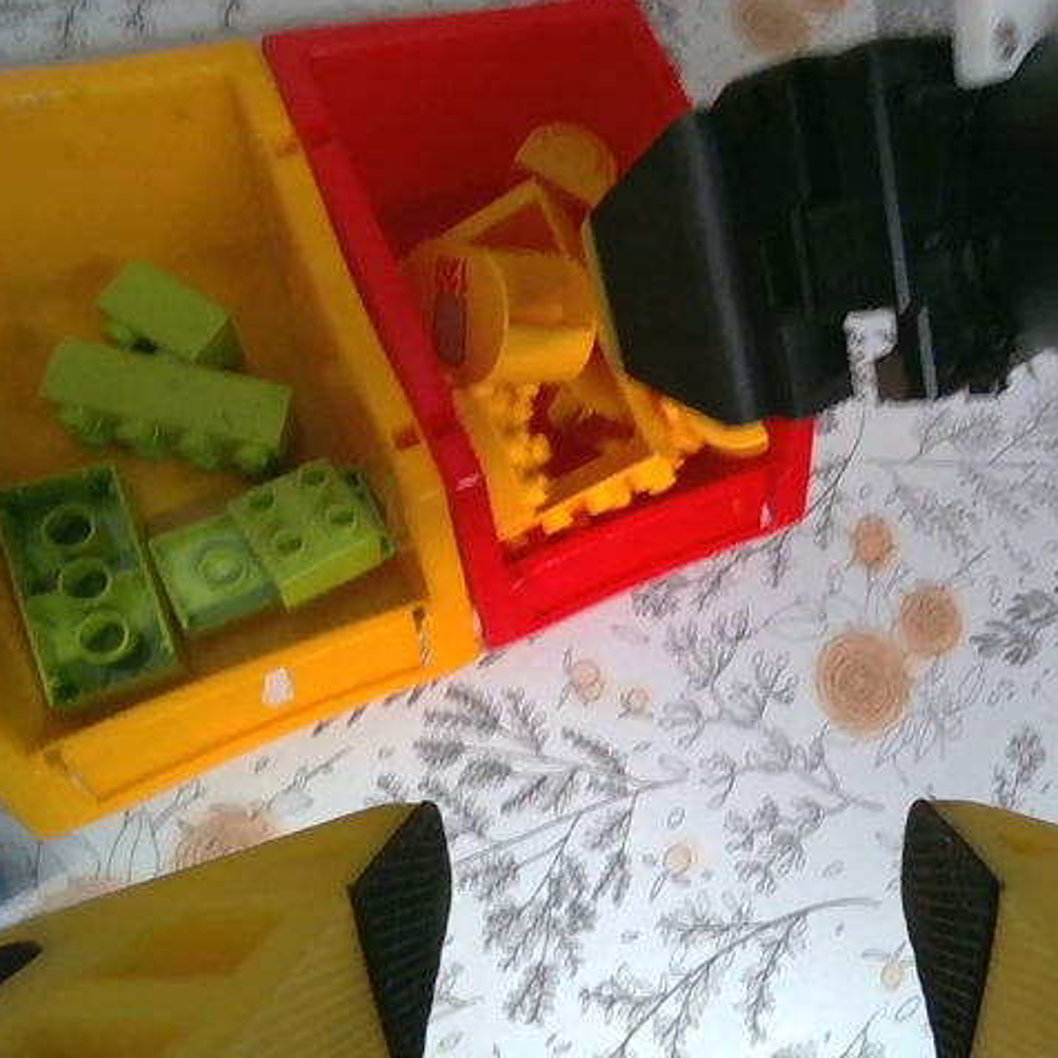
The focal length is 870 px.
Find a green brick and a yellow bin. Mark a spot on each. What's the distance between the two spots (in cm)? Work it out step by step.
Green brick: pixel (154, 314), depth: about 25.2 cm
Yellow bin: pixel (96, 167), depth: about 23.5 cm
Offset in the image plane: about 3.7 cm
Depth offset = 25.2 - 23.5 = 1.7 cm
Distance = sqrt(offset in the image plane^2 + depth offset^2) = sqrt(3.7^2 + 1.7^2) = 4.1 cm
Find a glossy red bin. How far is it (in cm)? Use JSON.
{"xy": [412, 107], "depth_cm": 27.3}
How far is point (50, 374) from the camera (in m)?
0.24
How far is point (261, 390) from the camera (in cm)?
25.6
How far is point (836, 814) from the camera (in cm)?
31.2
